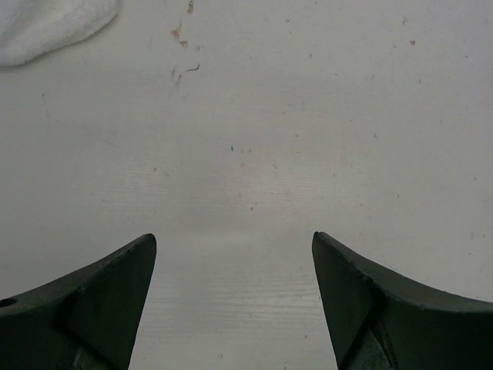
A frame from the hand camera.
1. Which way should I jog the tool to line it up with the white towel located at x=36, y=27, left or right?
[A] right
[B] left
B
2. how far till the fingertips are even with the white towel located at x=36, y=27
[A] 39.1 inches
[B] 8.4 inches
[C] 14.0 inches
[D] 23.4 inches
B
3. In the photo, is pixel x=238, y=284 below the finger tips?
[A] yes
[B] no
A
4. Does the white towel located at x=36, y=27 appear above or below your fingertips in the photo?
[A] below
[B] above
B
